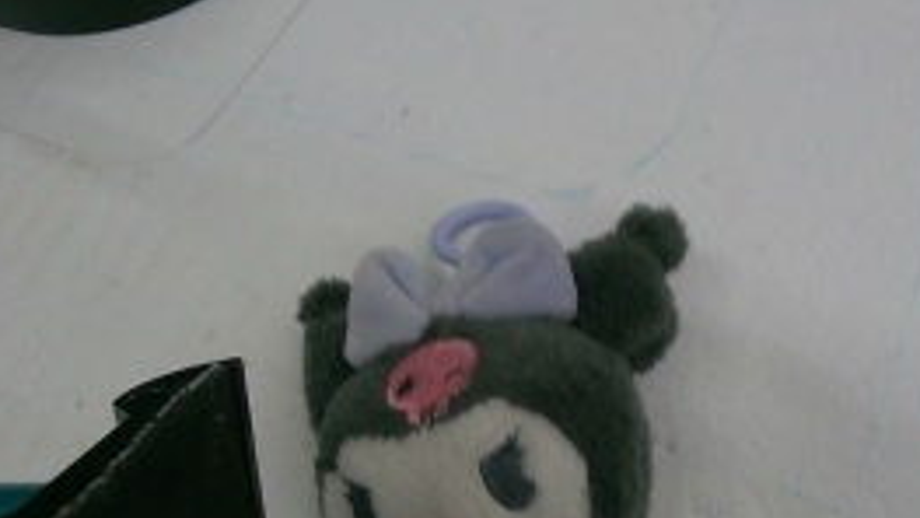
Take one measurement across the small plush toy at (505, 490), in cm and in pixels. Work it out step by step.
Physical size: about 6.0 cm
Endpoints: (319, 486), (648, 494)
Apparent size = sqrt((648 - 319)^2 + (494 - 486)^2) = 329 px
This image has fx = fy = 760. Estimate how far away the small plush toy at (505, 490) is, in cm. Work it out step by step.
Distance = focal length * physical size / apparent size = 760 * 6.0 / 329 = 13.9 cm
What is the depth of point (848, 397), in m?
0.178
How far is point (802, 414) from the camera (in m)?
0.178
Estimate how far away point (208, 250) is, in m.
0.211
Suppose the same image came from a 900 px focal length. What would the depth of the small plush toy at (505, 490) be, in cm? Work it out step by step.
Distance = focal length * physical size / apparent size = 900 * 6.0 / 329 = 16.4 cm
